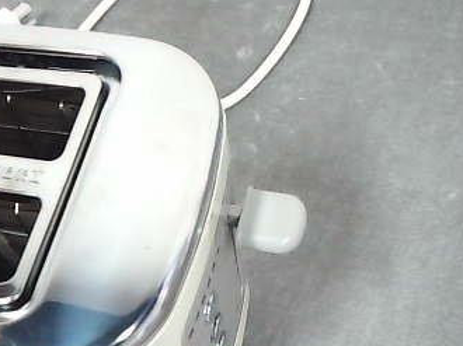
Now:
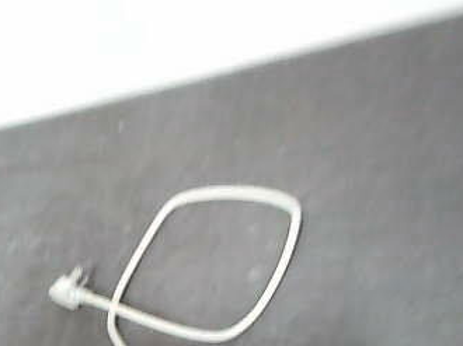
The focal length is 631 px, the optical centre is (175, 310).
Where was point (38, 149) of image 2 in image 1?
out of view
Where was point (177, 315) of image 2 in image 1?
hidden
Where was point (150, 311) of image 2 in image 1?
hidden
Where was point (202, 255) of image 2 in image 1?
[185, 23]
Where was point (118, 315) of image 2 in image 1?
hidden
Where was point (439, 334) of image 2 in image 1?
[451, 148]
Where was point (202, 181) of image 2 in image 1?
out of view
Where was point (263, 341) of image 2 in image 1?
[243, 127]
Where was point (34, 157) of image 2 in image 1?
out of view
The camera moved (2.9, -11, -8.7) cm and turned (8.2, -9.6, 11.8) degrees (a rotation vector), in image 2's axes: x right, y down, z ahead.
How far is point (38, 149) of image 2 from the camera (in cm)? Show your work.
Match in image 1: out of view, so can't triangulate
Depth ≈ 83.1 cm
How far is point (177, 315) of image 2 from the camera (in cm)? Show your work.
Match in image 1: hidden, so can't triangulate
Depth ≈ 60.7 cm
